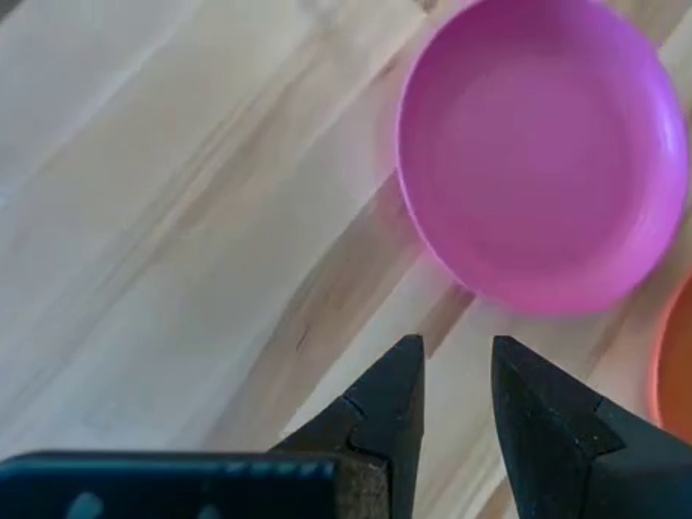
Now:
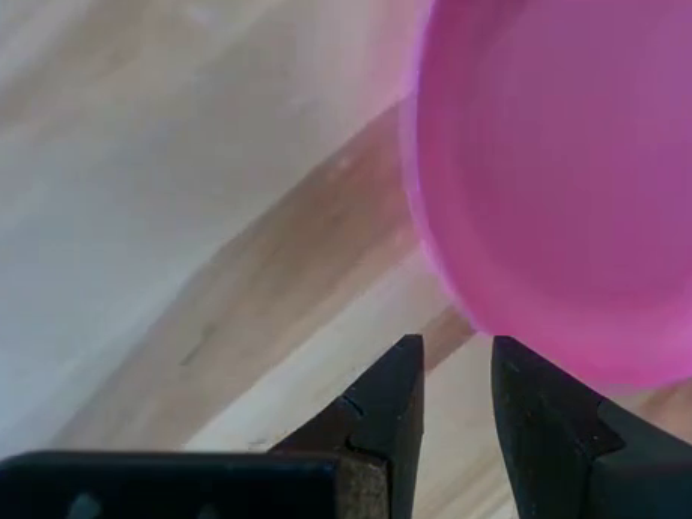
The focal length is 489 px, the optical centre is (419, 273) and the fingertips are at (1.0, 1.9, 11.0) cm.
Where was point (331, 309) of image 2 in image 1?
[378, 300]
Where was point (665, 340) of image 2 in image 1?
[592, 281]
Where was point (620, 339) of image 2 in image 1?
[564, 288]
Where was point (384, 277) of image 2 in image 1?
[405, 276]
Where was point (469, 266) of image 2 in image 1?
[457, 255]
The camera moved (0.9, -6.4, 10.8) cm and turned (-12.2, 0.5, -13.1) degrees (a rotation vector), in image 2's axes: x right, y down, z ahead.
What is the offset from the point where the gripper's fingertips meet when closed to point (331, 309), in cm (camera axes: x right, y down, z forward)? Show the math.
Match in image 1: (378, 300)
Lens distortion: small
Without the rotation = (378, 300) rotated by (12.2, -0.5, 13.1) degrees = (380, 185)
Shift in y = 185 − 309 = -124 px
Pixels from centre = 185 − 273 = -88 px
Depth = (focal length × move down − pixels from centre × move ahead) ÷ shift = (489 × (-6.4) − (-88) × 10.8) ÷ (-124) = (-3129.6 − (-950.4)) ÷ (-124) = -2179.2 ÷ (-124) = 17.6 cm
Right of the camera = (x − centre x) × depth ÷ focal length = (331 − 419) × 17.6 ÷ 489 = -3.2 cm
Down from the camera = (y − centre y) × depth ÷ focal length = (309 − 273) × 17.6 ÷ 489 = 1.3 cm
From the fingertips = (right, down, depth) − fingertips = (-3.2, 1.3, 17.6) − (1.0, 1.9, 11.0) = (-4.2, -0.6, 6.6) cm
Between the fingers? no
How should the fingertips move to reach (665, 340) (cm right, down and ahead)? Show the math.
Match in image 1: (592, 281)
Lens distortion: small
Without the rotation = (592, 281) rotated by (12.2, -0.5, 13.1) degrees = (595, 216)
Shift in y = 216 − 340 = -124 px
Pixels from centre = 216 − 273 = -57 px
Depth = (focal length × move down − pixels from centre × move ahead) ÷ shift = (489 × (-6.4) − (-57) × 10.8) ÷ (-124) = (-3129.6 − (-615.6)) ÷ (-124) = -2514 ÷ (-124) = 20.3 cm
Right of the camera = (x − centre x) × depth ÷ focal length = (665 − 419) × 20.3 ÷ 489 = 10.2 cm
Down from the camera = (y − centre y) × depth ÷ focal length = (340 − 273) × 20.3 ÷ 489 = 2.8 cm
From the fingertips = (right, down, depth) − fingertips = (10.2, 2.8, 20.3) − (1.0, 1.9, 11.0) = (9.2, 0.9, 9.3) cm
Between the fingers? no
